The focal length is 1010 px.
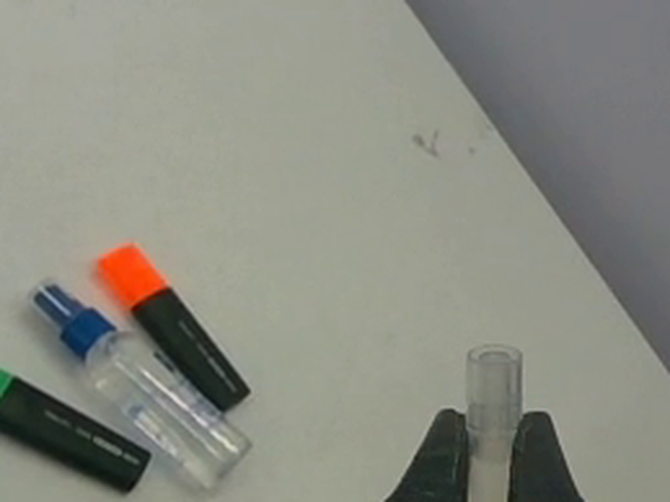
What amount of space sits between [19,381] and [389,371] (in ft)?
0.742

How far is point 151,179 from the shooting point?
0.642m

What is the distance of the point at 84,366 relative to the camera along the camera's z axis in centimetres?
53.7

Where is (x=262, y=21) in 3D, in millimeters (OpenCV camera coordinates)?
(-51, -172, 800)

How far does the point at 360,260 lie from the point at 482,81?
1.051ft

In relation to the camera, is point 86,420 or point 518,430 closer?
point 518,430

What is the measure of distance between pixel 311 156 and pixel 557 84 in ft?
0.890

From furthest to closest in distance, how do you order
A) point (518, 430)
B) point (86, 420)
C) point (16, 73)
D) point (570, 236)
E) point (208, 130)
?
point (570, 236)
point (208, 130)
point (16, 73)
point (86, 420)
point (518, 430)

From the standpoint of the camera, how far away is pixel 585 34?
855 mm

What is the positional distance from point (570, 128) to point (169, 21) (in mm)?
347

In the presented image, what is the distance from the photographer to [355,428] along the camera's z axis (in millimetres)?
597

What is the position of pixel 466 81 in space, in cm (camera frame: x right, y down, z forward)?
(12.5, -15.8, 95.0)

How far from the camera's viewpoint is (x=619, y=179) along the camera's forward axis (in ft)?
2.782

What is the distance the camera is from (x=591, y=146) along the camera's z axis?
34.01 inches

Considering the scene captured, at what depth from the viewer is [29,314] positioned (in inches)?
21.46

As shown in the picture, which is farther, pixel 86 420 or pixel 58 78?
pixel 58 78

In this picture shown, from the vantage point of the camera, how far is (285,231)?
0.672 metres

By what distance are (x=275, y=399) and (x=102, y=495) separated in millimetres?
117

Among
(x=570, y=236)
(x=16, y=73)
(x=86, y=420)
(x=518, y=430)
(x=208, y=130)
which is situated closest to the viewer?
(x=518, y=430)

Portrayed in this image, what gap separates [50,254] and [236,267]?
0.108 meters

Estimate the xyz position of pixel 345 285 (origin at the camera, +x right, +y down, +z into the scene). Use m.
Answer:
(0.009, 0.023, 0.667)

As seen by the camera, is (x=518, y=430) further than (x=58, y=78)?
No

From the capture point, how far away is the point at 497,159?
85.3cm
